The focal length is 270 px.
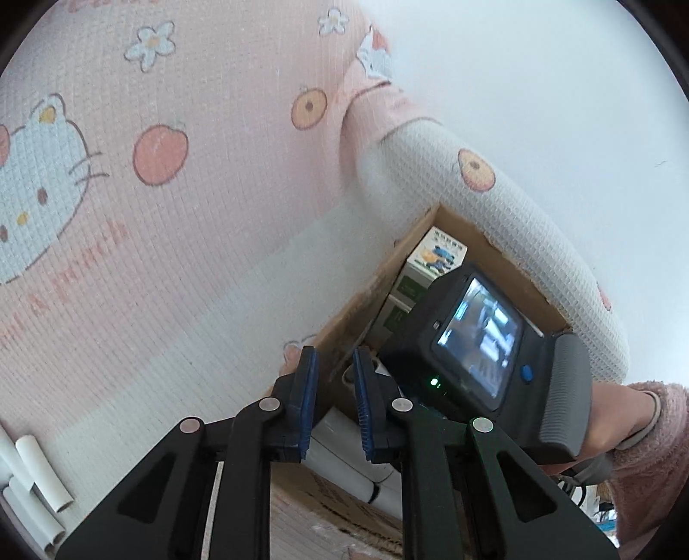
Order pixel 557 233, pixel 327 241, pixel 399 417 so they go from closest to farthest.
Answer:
pixel 399 417, pixel 557 233, pixel 327 241

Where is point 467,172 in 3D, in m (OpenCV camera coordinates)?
(0.152, -0.140, 0.275)

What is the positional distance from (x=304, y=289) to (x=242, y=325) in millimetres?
93

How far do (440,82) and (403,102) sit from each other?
0.099 metres

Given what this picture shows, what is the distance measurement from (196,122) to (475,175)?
31.3 centimetres

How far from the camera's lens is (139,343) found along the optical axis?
0.233 metres

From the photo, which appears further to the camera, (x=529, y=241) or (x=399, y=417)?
(x=529, y=241)

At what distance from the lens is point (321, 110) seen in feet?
0.877

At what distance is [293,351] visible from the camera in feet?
1.030

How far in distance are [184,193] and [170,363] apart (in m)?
0.188

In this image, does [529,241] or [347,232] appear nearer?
[529,241]

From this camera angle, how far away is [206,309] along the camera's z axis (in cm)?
27.8

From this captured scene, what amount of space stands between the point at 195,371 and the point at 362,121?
0.374 meters

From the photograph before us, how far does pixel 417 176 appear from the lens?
1.029 feet

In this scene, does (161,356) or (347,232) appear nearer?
(161,356)

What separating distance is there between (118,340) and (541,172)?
0.619 meters

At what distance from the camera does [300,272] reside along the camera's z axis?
34.3 centimetres

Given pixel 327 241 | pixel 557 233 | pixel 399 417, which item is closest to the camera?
pixel 399 417

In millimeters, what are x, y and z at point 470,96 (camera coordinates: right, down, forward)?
(211, -313, 313)

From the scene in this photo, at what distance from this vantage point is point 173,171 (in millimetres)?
202

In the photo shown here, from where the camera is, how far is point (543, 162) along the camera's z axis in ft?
0.948

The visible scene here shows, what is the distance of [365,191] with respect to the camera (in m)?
0.360

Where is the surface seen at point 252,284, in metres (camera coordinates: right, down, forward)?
(-0.108, -0.004, 0.310)
